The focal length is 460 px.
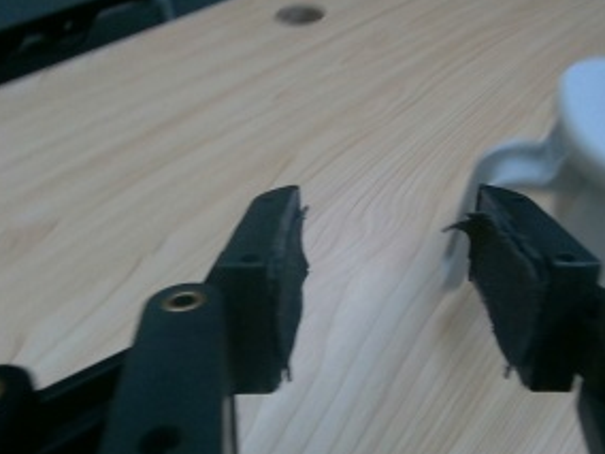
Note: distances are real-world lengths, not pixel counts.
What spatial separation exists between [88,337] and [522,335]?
8.41 inches

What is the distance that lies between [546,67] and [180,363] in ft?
1.367

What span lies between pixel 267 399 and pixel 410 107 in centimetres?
24.0

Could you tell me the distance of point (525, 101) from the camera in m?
0.344

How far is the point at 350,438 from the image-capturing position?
189 millimetres

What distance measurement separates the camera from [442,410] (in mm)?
192

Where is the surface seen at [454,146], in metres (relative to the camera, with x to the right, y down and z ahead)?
(0.106, -0.056, 0.312)

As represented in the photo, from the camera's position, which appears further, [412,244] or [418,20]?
[418,20]

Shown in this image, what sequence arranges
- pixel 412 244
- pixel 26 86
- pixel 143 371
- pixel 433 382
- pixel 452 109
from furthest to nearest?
pixel 26 86 > pixel 452 109 > pixel 412 244 > pixel 433 382 > pixel 143 371

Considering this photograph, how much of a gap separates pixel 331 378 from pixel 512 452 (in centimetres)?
8.1

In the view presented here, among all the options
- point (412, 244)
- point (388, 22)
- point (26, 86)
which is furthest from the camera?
point (388, 22)

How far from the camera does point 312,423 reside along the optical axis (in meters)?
0.195

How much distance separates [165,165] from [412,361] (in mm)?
208

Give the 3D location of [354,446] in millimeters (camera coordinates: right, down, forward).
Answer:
(22, 90, 187)

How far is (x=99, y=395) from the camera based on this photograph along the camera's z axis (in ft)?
0.234

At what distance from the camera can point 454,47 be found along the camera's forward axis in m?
0.405

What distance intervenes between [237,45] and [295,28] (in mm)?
60

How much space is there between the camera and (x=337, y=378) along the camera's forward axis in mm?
206

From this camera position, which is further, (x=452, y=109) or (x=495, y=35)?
(x=495, y=35)

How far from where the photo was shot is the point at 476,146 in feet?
1.019

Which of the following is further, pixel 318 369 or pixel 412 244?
pixel 412 244

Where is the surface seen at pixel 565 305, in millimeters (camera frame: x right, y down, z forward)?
(43, 13, 71)

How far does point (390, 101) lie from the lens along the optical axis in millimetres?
354
